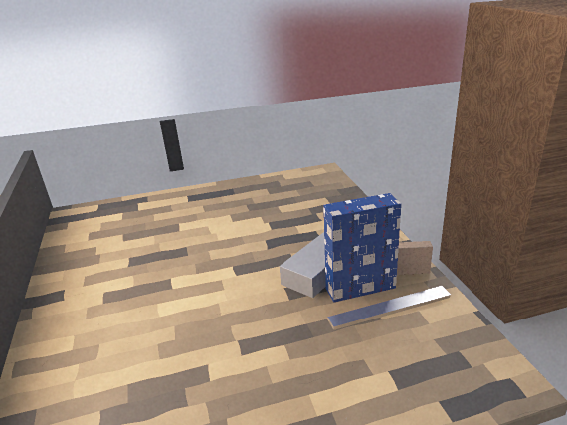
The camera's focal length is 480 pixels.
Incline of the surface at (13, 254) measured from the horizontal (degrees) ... 90 degrees
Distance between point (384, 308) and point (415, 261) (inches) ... 5.4 inches
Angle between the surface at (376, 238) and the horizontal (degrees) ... 90 degrees
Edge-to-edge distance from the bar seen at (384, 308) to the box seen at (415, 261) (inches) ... 2.1 inches
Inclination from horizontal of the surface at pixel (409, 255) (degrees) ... 90 degrees
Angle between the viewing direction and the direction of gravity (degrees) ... 62 degrees
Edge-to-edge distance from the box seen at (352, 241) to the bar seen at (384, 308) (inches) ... 1.4 inches
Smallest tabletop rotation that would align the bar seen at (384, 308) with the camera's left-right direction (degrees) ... 17 degrees
